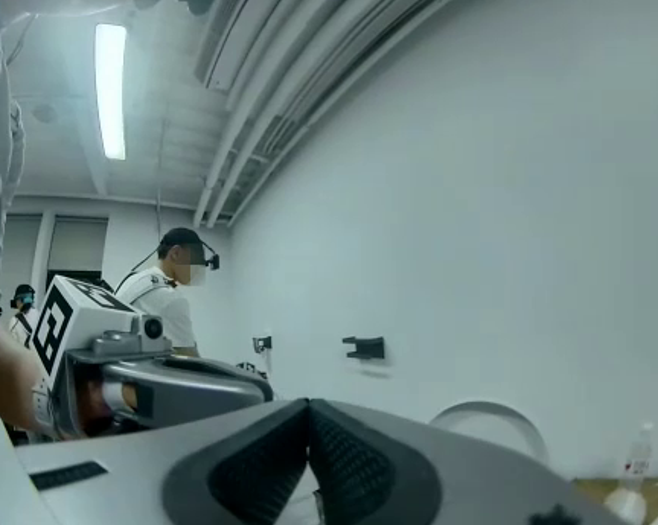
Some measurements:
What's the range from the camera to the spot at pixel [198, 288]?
around 241.5 centimetres
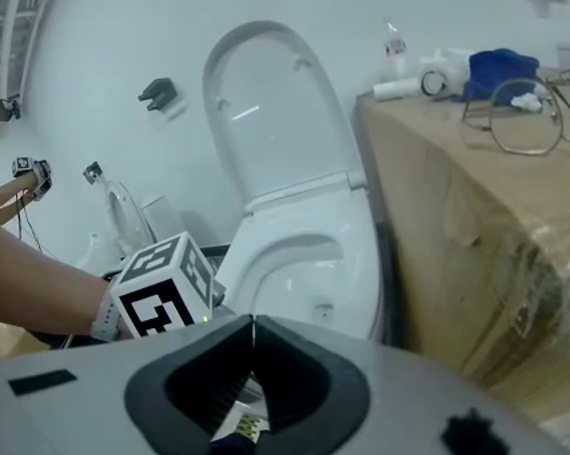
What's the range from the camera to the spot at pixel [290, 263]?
around 60.8 centimetres
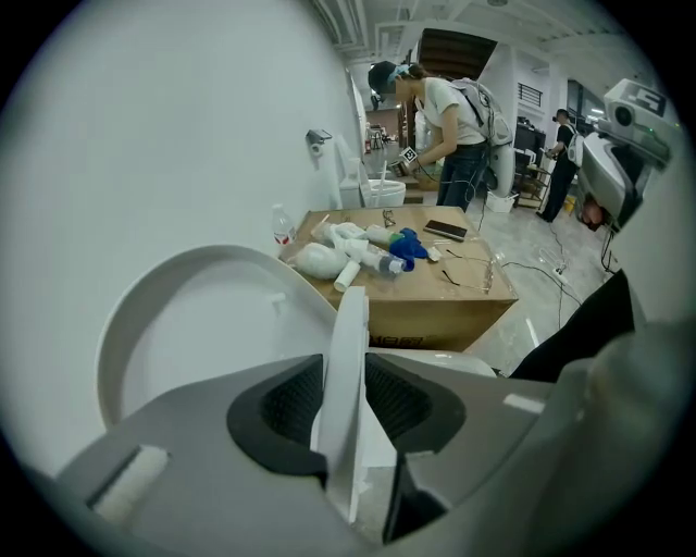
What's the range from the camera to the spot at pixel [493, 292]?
around 35.6 centimetres
